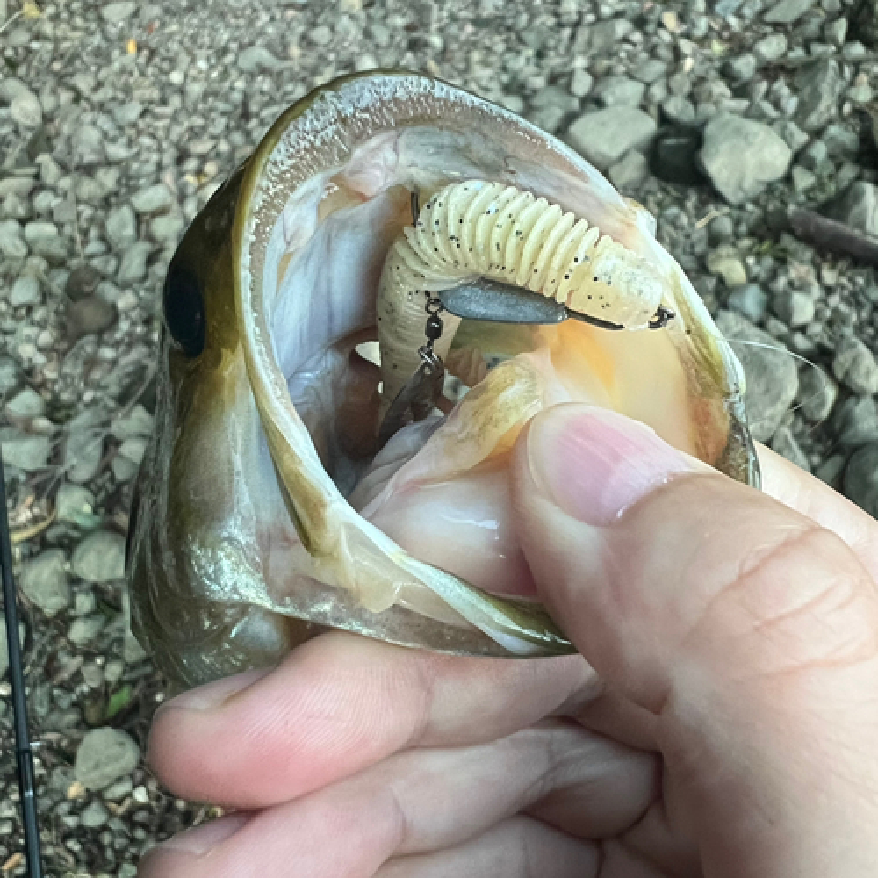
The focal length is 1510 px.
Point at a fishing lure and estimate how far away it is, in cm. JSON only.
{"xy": [511, 260], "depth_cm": 20.3}
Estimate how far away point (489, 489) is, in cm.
21.2
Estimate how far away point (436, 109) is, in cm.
20.8
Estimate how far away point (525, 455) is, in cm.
20.2
